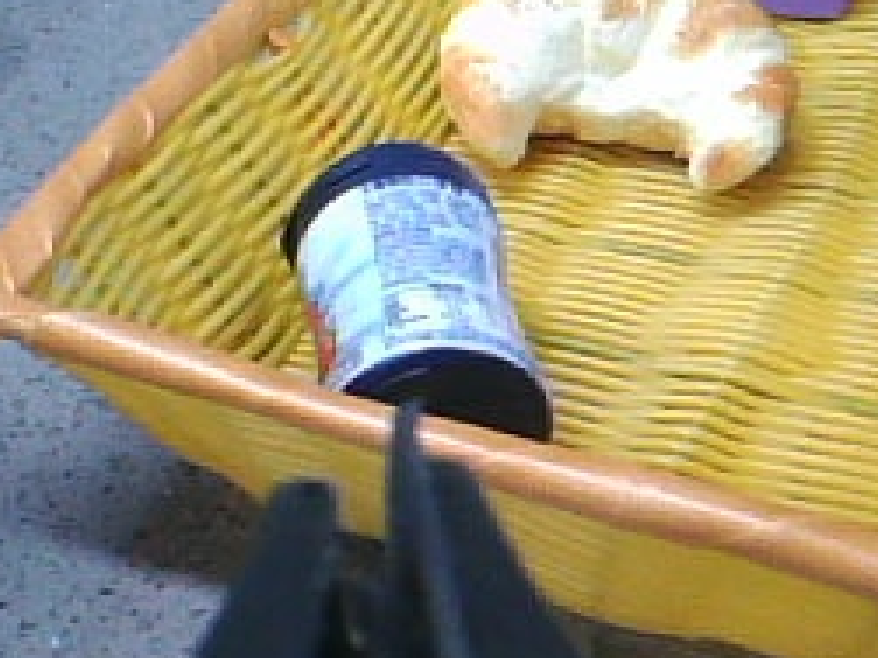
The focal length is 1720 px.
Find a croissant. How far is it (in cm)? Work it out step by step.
Location: (603, 43)
Opposite edges: (442, 33), (796, 76)
Size in pixels = sqrt((796 - 442)^2 + (76 - 33)^2) = 357 px
True size: about 9.5 cm
Distance = focal length * true size / size in pixels = 1720 * 9.5 / 357 = 45.8 cm
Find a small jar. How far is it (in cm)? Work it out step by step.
Location: (393, 243)
Opposite edges: (317, 332), (505, 277)
Size in pixels = sqrt((505 - 317)^2 + (332 - 277)^2) = 196 px
True size: about 4.1 cm
Distance = focal length * true size / size in pixels = 1720 * 4.1 / 196 = 36.0 cm
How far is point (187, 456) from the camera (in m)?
0.355
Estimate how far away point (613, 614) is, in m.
0.333
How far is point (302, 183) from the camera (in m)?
0.431
